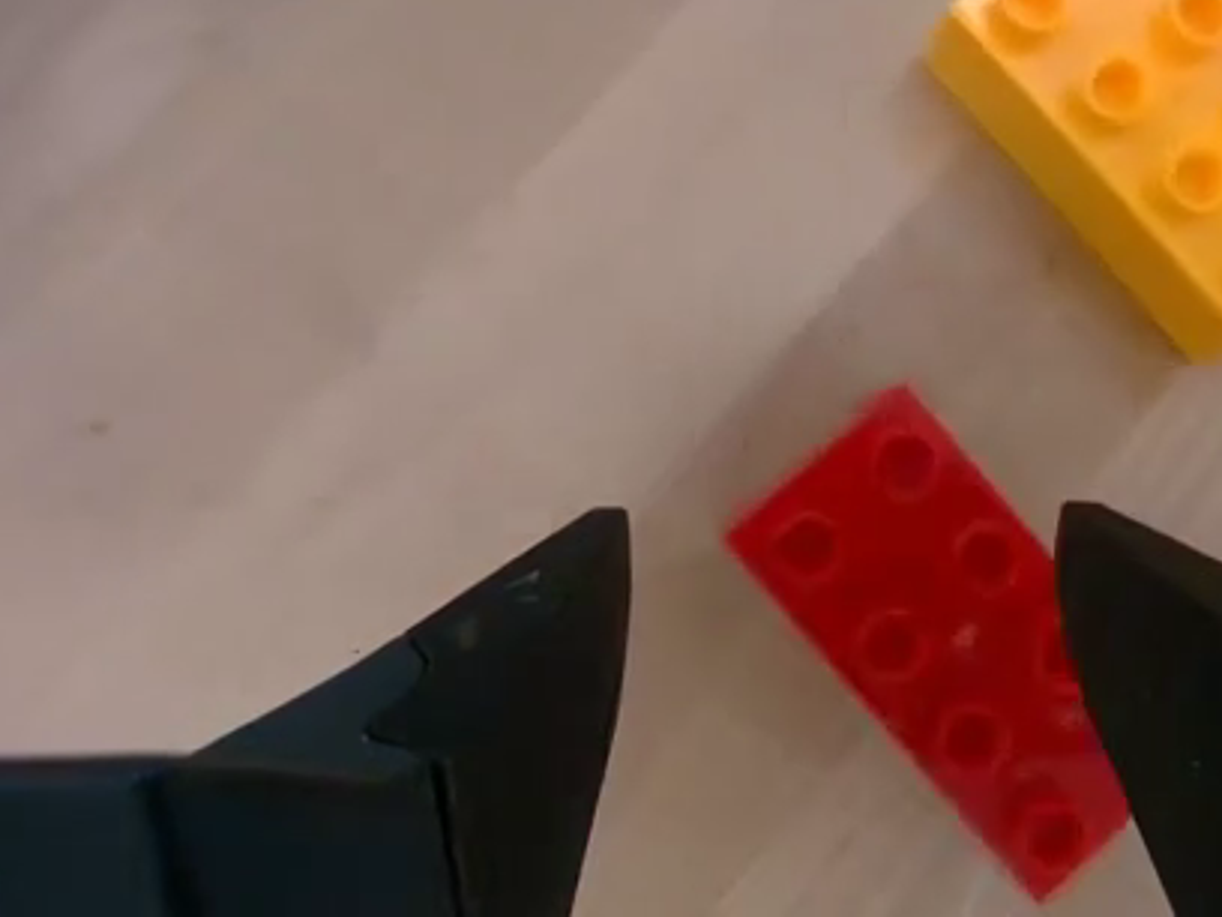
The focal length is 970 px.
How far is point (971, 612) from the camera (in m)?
0.126
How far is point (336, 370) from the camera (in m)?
0.143
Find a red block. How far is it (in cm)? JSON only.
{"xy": [885, 543], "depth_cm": 12.5}
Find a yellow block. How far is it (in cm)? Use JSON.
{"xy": [1106, 61], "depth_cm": 12.7}
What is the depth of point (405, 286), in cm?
14.4
